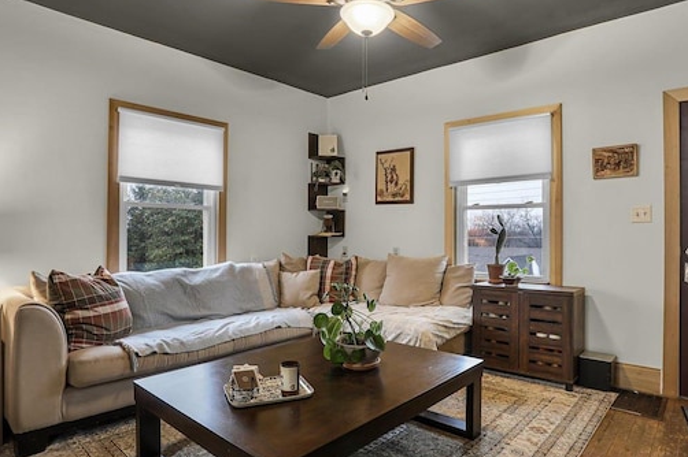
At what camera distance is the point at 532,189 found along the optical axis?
3.84 m

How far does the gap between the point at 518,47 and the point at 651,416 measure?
116 inches

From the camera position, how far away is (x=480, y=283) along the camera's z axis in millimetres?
3706

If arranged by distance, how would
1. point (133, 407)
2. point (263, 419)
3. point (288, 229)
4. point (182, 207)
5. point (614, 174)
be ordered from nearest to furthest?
point (263, 419) < point (133, 407) < point (614, 174) < point (182, 207) < point (288, 229)

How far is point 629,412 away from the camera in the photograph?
2.81 metres

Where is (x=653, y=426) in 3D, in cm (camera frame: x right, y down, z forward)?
(181, 116, 261)

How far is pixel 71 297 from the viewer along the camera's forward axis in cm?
273

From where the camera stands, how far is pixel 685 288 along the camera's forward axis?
9.97 feet

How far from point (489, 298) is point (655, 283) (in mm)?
1150

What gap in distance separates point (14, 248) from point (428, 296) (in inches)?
120

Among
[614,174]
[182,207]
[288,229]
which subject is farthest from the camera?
[288,229]

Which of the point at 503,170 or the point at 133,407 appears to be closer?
the point at 133,407

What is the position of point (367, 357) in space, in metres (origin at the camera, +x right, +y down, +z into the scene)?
(0.12, 0.64, 2.27)

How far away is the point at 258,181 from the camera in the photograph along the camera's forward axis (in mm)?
4617

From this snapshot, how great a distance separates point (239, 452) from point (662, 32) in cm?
372

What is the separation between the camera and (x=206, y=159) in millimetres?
4182

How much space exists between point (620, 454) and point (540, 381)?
1.10 metres

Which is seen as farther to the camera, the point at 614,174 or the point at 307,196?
the point at 307,196

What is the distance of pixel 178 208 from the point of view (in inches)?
160

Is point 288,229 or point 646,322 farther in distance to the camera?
point 288,229

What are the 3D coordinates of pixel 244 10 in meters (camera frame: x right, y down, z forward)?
(-0.69, -1.52, 3.25)

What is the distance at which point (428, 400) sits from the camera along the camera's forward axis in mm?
2006

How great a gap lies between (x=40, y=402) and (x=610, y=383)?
355cm
